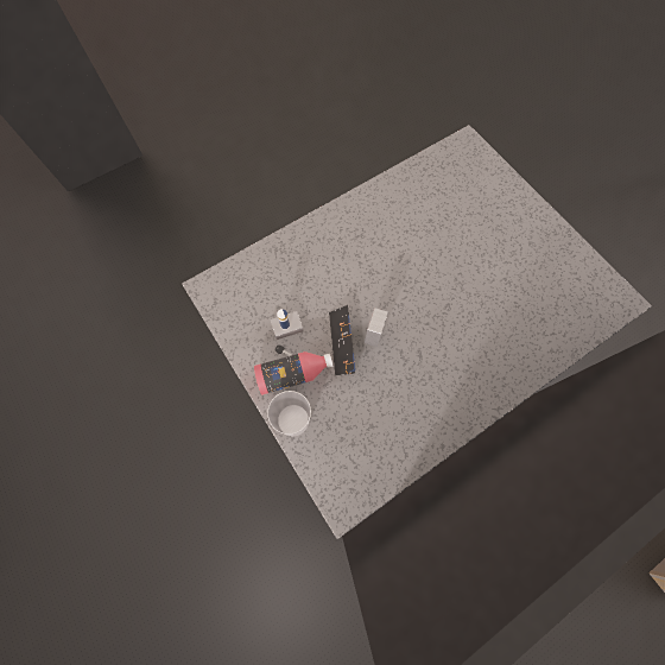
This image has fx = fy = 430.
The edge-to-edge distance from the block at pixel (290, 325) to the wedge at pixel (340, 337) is 65 mm.
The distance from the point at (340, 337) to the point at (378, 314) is 114 mm.
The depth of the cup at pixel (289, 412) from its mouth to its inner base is 98 mm.
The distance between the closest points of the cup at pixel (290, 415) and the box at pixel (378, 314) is 200 mm.
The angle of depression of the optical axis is 70 deg.
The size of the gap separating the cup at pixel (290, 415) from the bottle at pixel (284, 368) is 31 mm.
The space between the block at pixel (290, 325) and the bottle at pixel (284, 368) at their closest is 59 mm.
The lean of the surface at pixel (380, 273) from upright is 90 deg.
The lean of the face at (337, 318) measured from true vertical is 51 deg.
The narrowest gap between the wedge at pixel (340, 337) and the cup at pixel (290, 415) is 104 mm.
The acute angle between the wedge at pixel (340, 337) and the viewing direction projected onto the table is 6 deg.
